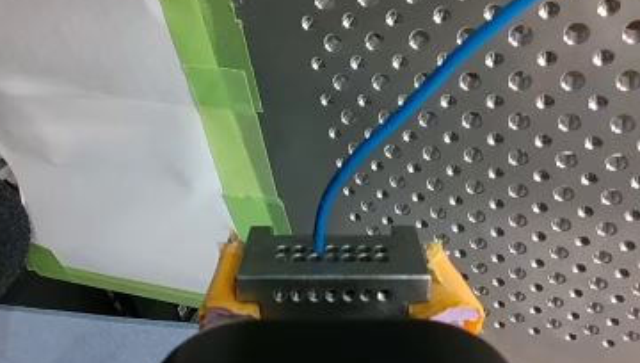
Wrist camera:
How far back is the surface at (77, 214) relative to the surface at (495, 171), as seen by the camera?
19.3cm
Camera-wise, the surface at (232, 111) or the surface at (443, 141), which is closer?
the surface at (443, 141)
How much distance separates the camera from the surface at (48, 54)?
33.8cm
What is the distance between the camera and the surface at (169, 6)?
27.0cm
Guess how far the surface at (121, 346) is from the lens.
50.4cm
